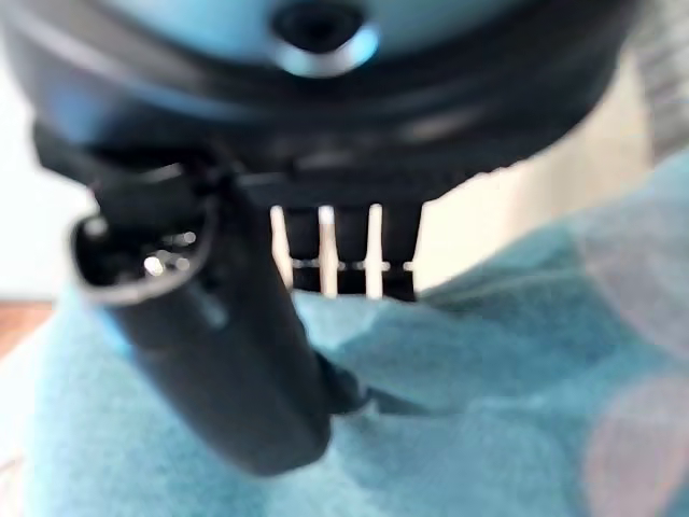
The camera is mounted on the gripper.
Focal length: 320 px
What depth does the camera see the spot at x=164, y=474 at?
11.9 centimetres
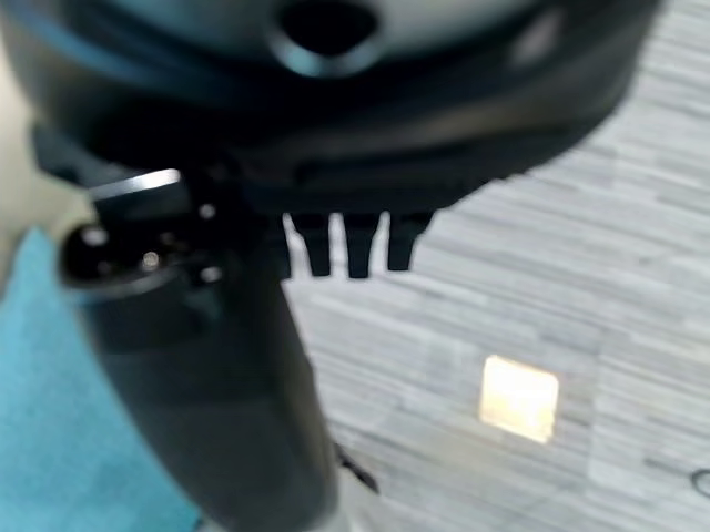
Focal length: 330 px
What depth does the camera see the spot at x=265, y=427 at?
8.4 centimetres
